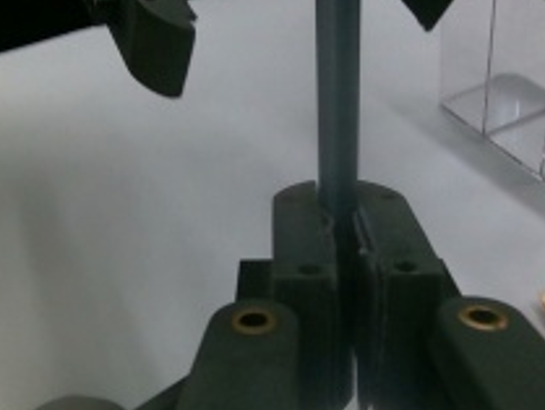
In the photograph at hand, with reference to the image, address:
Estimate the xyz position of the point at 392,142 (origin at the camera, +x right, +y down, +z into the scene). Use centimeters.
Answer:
(6.5, -3.4, 30.6)

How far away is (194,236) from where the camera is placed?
0.904 feet

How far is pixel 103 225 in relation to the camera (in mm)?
293

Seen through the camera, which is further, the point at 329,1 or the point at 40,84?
the point at 40,84

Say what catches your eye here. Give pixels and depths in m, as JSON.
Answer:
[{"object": "thin dark pencil", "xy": [337, 50], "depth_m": 0.081}]

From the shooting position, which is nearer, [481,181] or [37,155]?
[481,181]

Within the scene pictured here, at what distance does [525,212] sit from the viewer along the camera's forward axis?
0.250m

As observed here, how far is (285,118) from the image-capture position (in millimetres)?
340

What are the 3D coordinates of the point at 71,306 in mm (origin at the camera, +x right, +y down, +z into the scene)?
(-89, 45, 254)

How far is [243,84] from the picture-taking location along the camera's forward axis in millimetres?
380

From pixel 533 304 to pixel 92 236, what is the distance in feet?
0.674

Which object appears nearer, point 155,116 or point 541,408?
point 541,408

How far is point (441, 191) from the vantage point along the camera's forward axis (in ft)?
0.885

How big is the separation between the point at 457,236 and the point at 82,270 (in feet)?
0.569

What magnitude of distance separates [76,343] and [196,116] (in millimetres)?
169

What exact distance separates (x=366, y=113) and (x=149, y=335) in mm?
177

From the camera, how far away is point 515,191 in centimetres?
26.2

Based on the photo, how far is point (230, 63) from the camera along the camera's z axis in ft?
1.327
